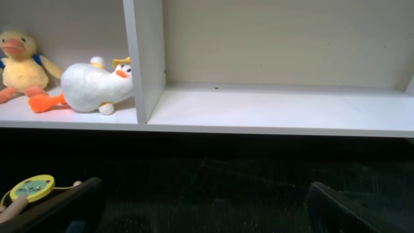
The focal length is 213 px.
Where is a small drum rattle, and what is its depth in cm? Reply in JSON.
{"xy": [29, 189], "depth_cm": 29.1}
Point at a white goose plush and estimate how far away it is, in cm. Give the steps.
Pixel: (97, 85)
Edge pixels: (80, 111), (81, 63)
Span in pixels = sqrt((81 - 80)^2 + (111 - 63)^2) = 48 px
Physical span ≈ 7.4 cm
Depth = focal length * physical span / span in pixels = 213 * 7.4 / 48 = 32.8 cm
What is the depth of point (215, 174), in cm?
35.1
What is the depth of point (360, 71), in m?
0.474
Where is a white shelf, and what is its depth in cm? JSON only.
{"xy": [271, 107], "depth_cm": 38.4}
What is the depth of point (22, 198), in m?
0.276
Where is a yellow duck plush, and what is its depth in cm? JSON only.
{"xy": [19, 61], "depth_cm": 36.9}
